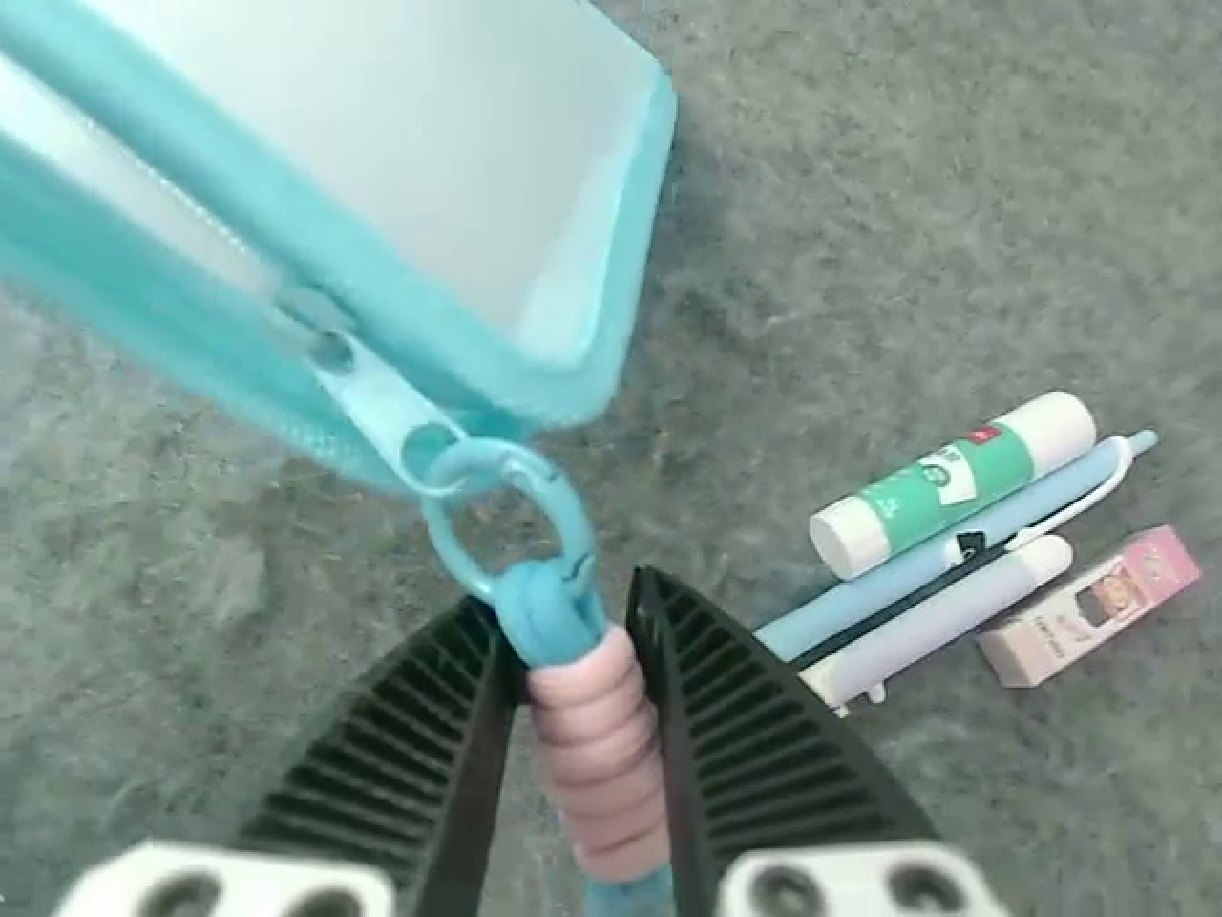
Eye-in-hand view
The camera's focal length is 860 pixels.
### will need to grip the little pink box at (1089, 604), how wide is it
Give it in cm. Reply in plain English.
Edge to edge, the little pink box at (1089, 604) spans 1.7 cm.

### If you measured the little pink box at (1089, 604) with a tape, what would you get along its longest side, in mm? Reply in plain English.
Measured end to end, the little pink box at (1089, 604) is approximately 65 mm.

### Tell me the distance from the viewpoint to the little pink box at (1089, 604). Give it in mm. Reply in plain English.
Along the camera's viewing axis, the little pink box at (1089, 604) is 228 mm out.

